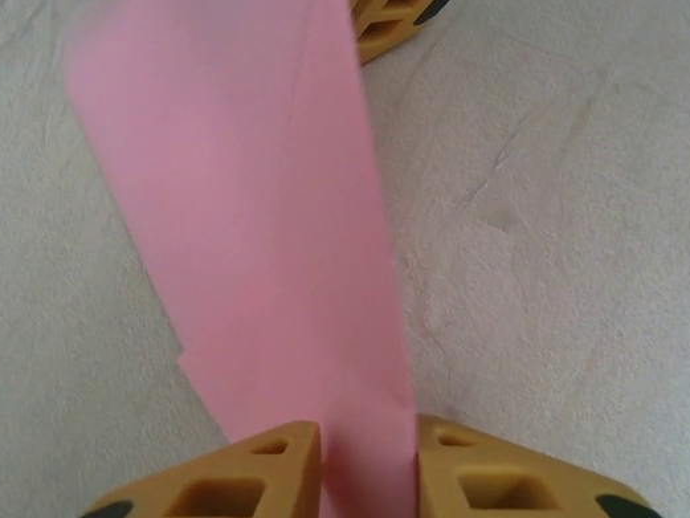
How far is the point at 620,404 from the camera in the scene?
105 millimetres

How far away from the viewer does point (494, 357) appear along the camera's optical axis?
11.3 cm

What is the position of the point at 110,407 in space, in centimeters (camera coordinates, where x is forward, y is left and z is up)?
(13.0, 5.8, -3.7)

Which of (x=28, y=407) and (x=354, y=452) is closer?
(x=354, y=452)

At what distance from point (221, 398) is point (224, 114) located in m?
0.079

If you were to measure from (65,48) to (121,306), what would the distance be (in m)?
0.097

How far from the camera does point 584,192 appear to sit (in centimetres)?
12.0

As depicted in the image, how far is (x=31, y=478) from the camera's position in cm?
12.9

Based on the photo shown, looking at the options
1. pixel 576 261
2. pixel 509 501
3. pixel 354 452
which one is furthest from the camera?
pixel 576 261

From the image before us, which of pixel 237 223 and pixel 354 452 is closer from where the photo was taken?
pixel 354 452

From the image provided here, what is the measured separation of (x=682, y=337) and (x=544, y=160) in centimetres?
4.9

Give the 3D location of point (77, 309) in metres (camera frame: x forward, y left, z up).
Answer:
(0.141, 0.072, -0.014)

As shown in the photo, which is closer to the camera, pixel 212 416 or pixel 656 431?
pixel 656 431

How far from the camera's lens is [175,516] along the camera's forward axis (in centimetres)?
6.4

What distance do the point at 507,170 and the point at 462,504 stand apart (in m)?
0.086

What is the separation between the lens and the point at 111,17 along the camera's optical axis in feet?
0.567

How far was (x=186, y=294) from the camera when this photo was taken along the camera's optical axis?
13.5 cm

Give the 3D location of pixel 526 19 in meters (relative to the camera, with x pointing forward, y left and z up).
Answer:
(0.138, -0.050, 0.065)

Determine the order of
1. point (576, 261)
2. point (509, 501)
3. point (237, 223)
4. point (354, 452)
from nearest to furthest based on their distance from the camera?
point (509, 501)
point (354, 452)
point (576, 261)
point (237, 223)

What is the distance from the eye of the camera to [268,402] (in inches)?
4.78

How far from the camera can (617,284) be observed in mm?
112

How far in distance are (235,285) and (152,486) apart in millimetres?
68

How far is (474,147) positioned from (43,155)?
13.0cm
